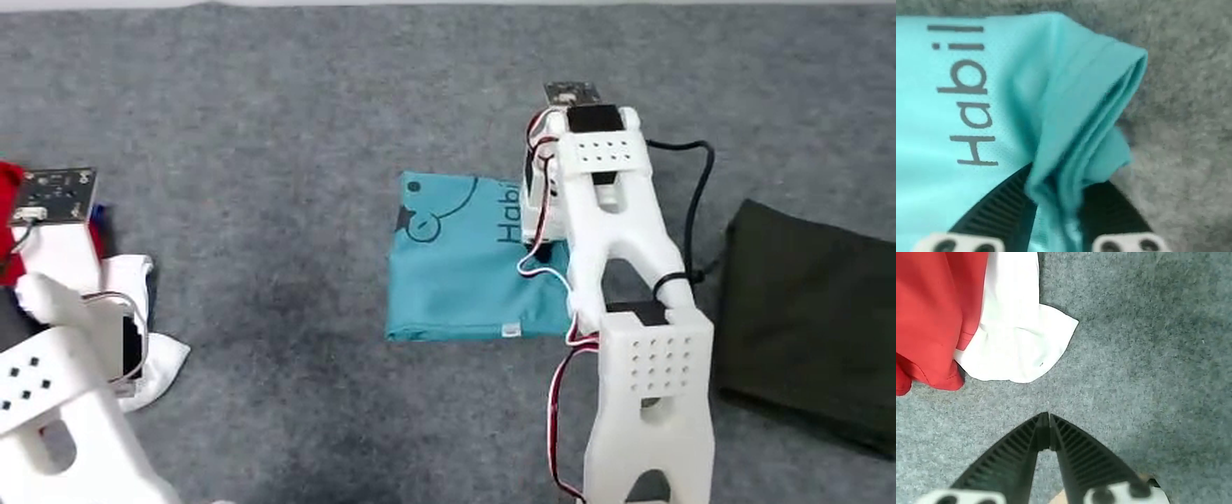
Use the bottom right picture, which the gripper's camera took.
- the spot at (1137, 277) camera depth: 20.3 cm
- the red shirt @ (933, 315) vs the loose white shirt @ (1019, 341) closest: the red shirt
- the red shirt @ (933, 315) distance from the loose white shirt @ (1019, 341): 6.8 cm
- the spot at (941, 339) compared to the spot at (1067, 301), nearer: the spot at (941, 339)
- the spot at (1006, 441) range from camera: 10.3 cm
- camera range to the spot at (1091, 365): 22.2 cm
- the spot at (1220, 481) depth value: 24.2 cm
